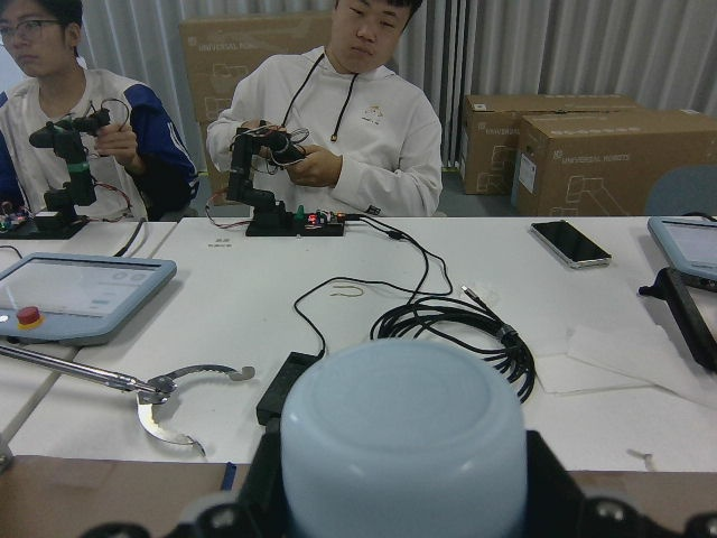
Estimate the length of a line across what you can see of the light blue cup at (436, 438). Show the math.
Actual span ≈ 5.5 cm
Endpoints: (281, 438), (524, 438)
Span in the image = 524 − 281 = 243 px
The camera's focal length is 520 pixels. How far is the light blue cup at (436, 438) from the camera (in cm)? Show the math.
Distance = focal length × actual span / span in the image = 520 × 5.5 / 243 = 11.8 cm
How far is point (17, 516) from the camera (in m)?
0.446
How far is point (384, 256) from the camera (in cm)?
97.1
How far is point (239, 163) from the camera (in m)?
1.069
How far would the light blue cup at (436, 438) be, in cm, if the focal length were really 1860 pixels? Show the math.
Distance = focal length × actual span / span in the image = 1860 × 5.5 / 243 = 42.1 cm
